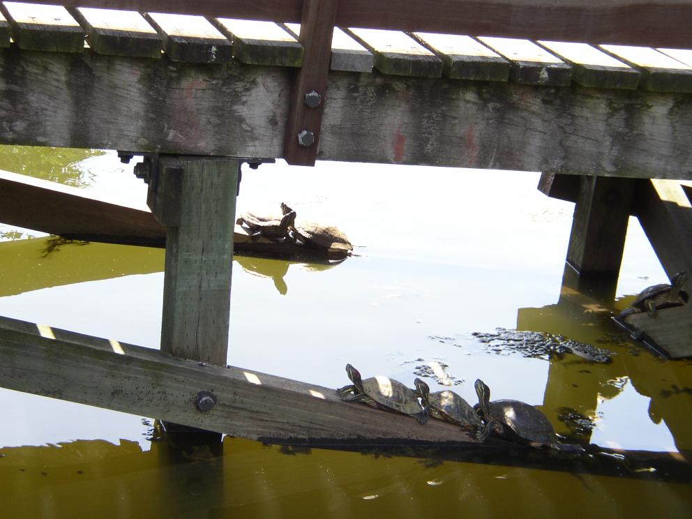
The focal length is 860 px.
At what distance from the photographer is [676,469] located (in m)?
3.85

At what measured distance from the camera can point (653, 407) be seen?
14.6ft

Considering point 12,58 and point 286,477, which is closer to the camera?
point 12,58

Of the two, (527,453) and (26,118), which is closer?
(26,118)

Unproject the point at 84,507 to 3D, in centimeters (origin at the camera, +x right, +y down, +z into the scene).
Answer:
(-98, 93, 324)

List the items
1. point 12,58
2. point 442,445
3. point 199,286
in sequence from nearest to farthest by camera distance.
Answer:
point 12,58
point 199,286
point 442,445

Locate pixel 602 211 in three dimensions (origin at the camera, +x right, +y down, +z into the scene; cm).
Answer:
(169, -32, 568)

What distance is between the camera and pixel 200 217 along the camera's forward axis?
3109 mm

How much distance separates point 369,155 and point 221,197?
1.83ft

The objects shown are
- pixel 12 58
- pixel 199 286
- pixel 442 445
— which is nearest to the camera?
pixel 12 58

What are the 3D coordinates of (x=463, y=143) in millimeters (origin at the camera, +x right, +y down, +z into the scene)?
(436, -431, 3195)

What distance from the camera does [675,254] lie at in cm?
476

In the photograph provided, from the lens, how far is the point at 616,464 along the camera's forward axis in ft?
12.6

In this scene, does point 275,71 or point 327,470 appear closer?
point 275,71

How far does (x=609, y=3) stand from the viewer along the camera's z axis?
2965 mm

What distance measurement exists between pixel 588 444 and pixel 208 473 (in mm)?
1748

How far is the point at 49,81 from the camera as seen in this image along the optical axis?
2.73 meters

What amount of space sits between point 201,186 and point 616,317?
336 centimetres

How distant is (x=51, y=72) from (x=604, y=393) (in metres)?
3.18

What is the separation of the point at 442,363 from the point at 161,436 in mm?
1618

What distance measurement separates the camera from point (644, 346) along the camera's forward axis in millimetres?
5094

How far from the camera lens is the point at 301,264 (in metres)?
6.01

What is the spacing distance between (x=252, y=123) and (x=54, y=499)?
161 centimetres
